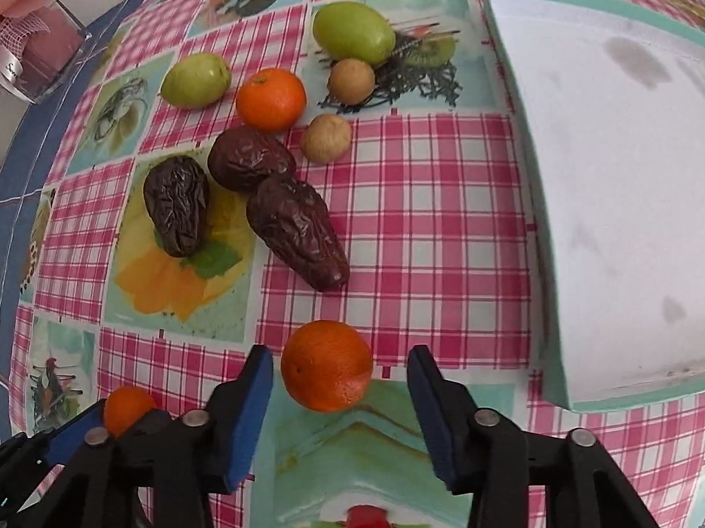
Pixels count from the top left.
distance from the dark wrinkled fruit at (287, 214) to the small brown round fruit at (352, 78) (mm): 80
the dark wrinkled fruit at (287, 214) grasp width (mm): 28
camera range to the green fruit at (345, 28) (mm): 150
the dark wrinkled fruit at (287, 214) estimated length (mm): 52
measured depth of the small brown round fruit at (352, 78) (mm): 152
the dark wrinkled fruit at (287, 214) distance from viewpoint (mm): 132
